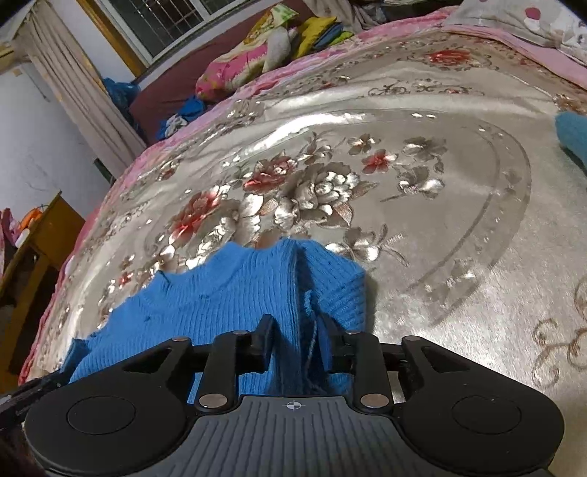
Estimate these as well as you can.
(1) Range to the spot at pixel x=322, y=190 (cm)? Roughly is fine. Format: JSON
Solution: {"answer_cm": 29}
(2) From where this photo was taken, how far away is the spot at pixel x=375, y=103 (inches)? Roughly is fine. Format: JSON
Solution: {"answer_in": 15}
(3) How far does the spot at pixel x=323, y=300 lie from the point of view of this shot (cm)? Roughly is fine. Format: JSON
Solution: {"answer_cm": 16}
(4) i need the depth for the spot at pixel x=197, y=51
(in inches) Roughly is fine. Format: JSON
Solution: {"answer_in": 63}
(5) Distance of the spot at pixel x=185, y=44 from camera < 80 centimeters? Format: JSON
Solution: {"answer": false}
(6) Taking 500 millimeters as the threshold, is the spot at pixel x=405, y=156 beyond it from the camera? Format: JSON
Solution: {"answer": false}
